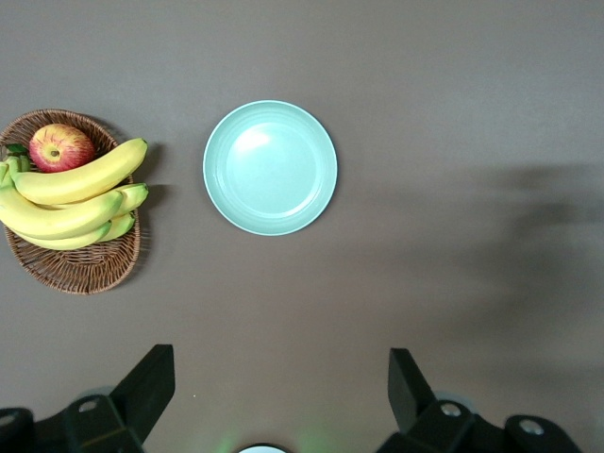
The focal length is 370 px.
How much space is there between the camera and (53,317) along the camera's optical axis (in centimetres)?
61.9

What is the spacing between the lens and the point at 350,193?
0.573 meters

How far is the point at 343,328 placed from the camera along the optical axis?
625 mm

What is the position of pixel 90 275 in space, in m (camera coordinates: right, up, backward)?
(-0.347, -0.072, -0.586)

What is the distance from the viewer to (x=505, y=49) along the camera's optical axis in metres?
0.527

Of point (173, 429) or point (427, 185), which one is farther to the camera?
point (173, 429)

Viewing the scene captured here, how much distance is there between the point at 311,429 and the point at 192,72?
0.640 metres

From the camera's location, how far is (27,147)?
20.80 inches

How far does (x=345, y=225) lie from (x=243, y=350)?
28.1cm

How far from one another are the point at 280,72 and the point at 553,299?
0.580 metres

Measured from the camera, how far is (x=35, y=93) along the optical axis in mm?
536

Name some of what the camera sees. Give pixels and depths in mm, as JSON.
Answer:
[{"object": "wicker basket", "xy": [81, 269], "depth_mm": 588}, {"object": "pale mint-green plate", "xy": [271, 167], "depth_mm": 558}]

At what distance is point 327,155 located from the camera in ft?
1.780

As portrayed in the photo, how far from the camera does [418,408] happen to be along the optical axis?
0.113 meters

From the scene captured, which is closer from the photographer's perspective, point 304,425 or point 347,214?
point 347,214

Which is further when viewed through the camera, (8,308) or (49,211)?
(8,308)

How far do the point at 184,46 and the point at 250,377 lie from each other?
546 mm

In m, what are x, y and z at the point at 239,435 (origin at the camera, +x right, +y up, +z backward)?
(-0.122, -0.381, -0.675)
